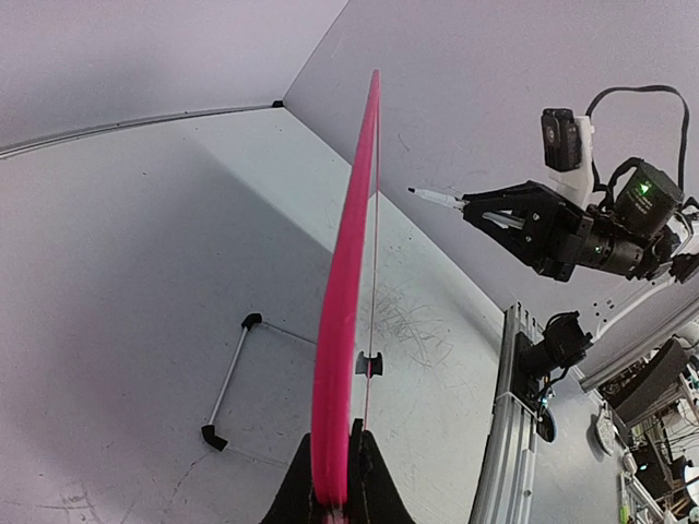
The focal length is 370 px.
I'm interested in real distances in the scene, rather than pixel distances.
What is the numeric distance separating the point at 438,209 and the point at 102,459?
75.8 cm

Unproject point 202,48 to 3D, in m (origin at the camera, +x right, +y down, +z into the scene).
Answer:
(-0.228, -0.342, 0.521)

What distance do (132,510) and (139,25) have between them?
1.800 ft

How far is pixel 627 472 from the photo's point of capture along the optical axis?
62.6cm

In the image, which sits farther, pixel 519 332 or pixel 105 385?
pixel 519 332

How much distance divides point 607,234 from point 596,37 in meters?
0.532

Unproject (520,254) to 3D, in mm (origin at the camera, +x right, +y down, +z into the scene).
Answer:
(160, 0, 304)

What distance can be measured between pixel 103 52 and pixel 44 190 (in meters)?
0.202

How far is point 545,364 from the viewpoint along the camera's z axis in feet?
1.990

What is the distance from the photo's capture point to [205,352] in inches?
13.29

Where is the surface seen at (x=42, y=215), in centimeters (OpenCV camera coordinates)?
(-31.9, -4.3, 30.8)

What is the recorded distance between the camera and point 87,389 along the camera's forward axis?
0.243m

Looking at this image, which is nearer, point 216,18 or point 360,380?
point 360,380

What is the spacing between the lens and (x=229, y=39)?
55.3 cm

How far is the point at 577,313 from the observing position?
573mm

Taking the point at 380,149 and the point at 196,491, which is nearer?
the point at 196,491

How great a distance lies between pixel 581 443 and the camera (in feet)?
2.006

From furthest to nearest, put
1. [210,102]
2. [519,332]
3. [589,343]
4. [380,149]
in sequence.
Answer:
[380,149]
[519,332]
[210,102]
[589,343]

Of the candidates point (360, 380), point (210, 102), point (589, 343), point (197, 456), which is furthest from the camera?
point (210, 102)

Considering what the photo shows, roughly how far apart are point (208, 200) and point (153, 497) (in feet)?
1.219

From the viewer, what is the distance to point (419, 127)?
755mm

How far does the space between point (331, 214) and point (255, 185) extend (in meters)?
0.143

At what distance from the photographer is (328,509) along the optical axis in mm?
59
